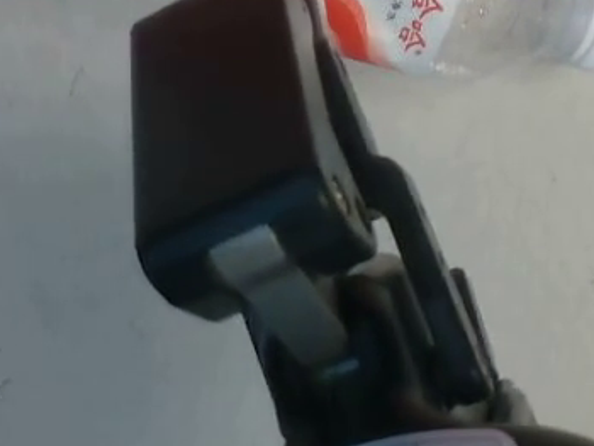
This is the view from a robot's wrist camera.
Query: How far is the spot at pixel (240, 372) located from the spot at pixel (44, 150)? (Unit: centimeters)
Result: 15.2 centimetres
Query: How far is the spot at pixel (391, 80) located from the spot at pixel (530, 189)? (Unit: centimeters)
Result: 8.6 centimetres
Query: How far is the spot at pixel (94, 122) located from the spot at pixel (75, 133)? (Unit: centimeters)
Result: 0.9 centimetres
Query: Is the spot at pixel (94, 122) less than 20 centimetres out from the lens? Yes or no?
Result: No
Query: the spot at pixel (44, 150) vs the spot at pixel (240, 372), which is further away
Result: The spot at pixel (240, 372)
